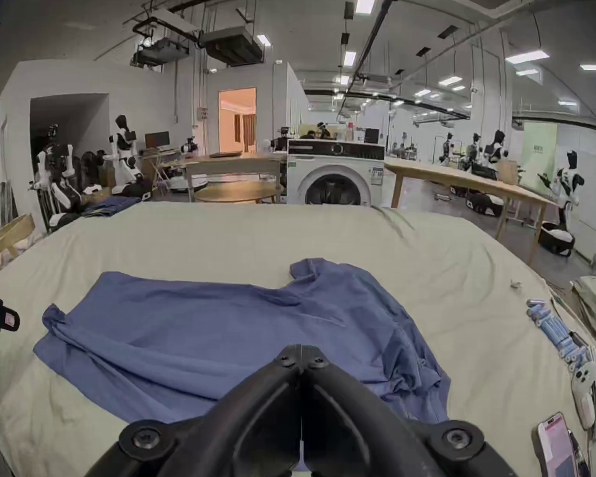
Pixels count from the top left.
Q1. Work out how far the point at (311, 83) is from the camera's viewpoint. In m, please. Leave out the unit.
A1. 6.834

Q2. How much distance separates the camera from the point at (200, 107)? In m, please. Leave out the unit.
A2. 5.207

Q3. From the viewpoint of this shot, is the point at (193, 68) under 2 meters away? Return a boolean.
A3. False

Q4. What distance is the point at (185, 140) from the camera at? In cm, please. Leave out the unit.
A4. 524.0

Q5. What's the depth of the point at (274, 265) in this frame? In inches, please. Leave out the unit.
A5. 19.5

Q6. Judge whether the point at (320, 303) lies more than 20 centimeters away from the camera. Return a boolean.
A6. True

